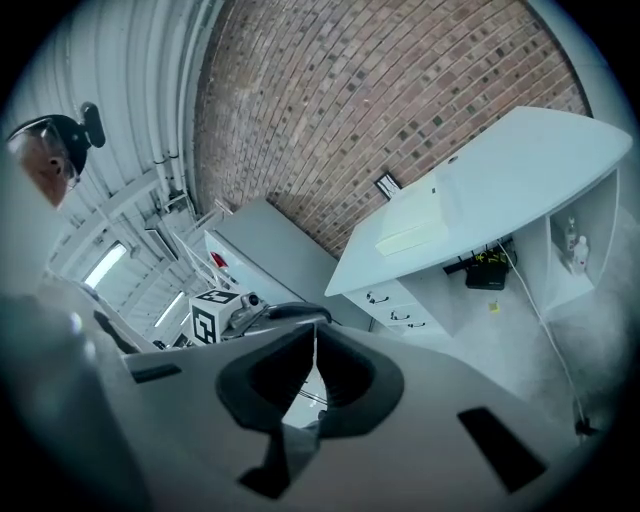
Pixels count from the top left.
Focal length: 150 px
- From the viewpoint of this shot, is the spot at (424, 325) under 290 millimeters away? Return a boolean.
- False
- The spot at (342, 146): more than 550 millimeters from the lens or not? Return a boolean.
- True
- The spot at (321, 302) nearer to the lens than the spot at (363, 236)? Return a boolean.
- False
